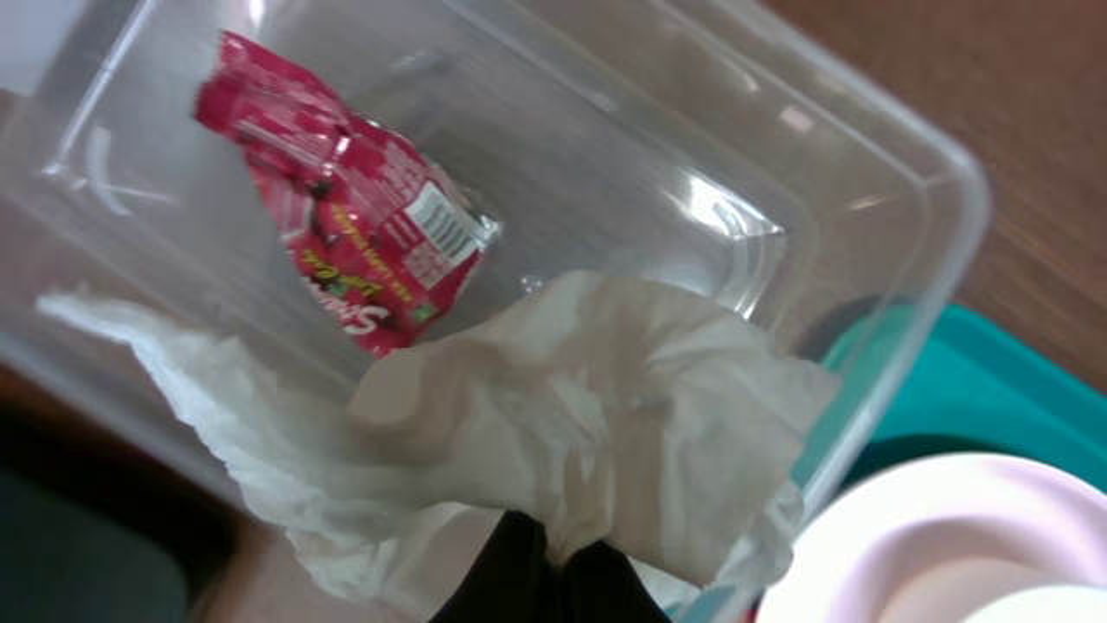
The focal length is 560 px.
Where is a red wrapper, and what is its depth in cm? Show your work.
Position in the image: (383, 234)
Endpoints: (220, 50), (445, 311)
Apparent size = sqrt((445 - 220)**2 + (311 - 50)**2) = 345 px
Real size ~ 13.0 cm
Distance from the camera = focal length * real size / apparent size = 560 * 13.0 / 345 = 21.1 cm
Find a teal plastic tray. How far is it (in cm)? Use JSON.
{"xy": [990, 398], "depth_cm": 25.7}
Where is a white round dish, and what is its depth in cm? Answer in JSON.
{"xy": [966, 528], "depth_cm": 25.1}
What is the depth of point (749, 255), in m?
0.26
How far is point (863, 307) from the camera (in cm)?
25.5
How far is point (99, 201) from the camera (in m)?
0.25
